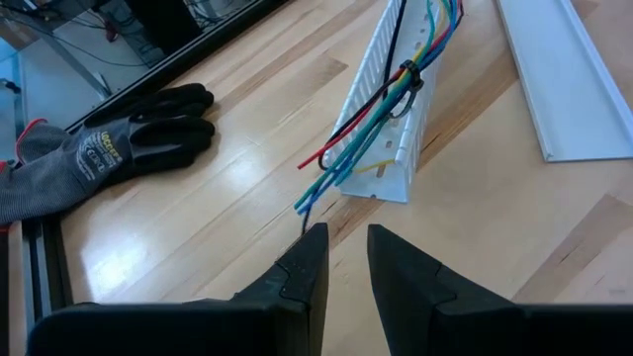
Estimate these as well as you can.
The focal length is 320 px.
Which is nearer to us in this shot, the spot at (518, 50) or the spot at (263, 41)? the spot at (518, 50)
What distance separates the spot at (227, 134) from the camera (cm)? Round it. 33 cm
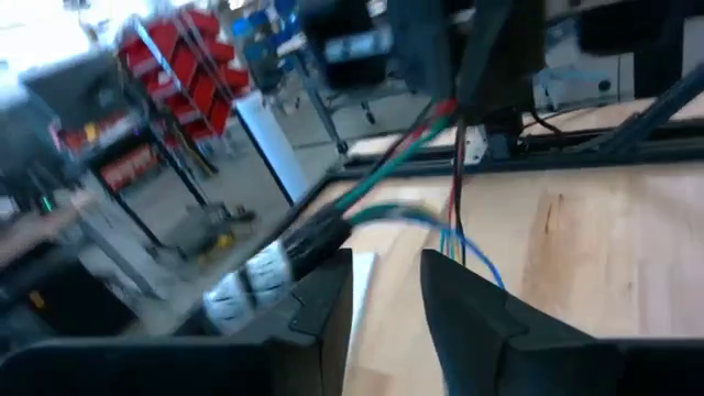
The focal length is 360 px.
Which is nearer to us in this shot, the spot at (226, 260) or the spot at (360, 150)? the spot at (360, 150)
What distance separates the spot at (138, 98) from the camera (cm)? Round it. 225 cm
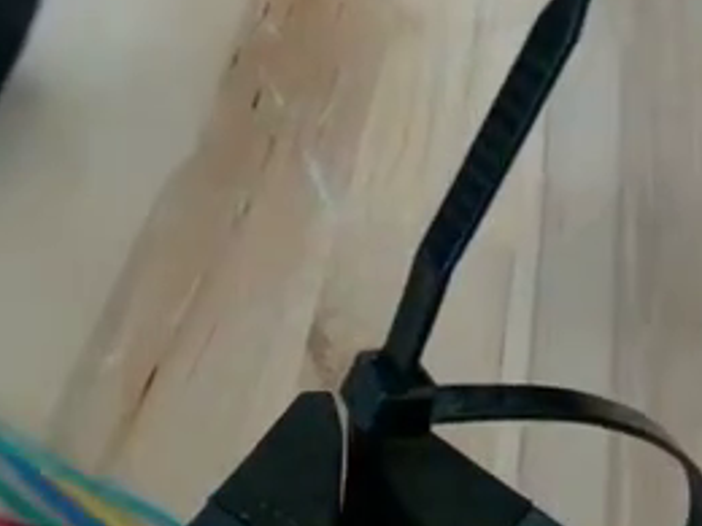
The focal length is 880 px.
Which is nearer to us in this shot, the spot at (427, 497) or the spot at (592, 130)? the spot at (427, 497)
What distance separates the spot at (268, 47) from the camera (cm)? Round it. 28 cm
